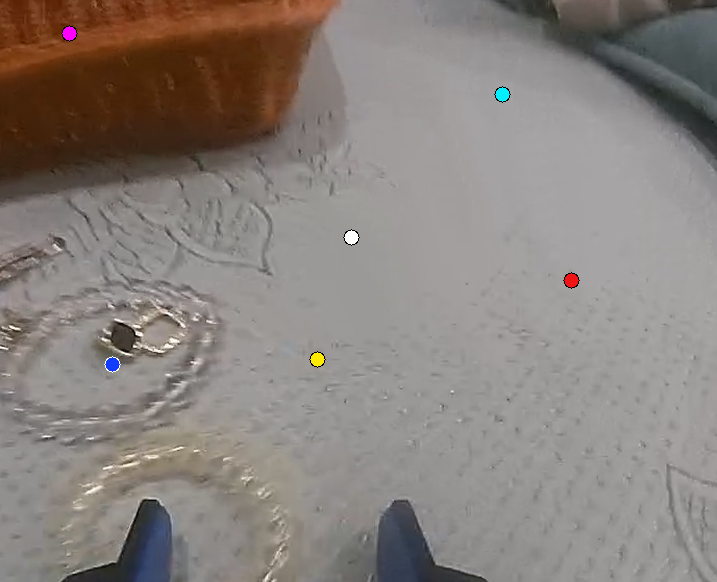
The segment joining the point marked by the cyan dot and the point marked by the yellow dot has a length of 20.4 cm.
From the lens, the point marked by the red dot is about 19.8 cm away.
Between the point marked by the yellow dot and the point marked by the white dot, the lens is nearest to the point marked by the yellow dot.
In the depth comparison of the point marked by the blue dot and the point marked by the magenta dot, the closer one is the point marked by the blue dot.
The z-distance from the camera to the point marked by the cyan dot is 30.9 cm.
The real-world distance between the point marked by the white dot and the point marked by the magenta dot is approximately 25.5 cm.
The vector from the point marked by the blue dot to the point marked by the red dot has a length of 14.1 cm.
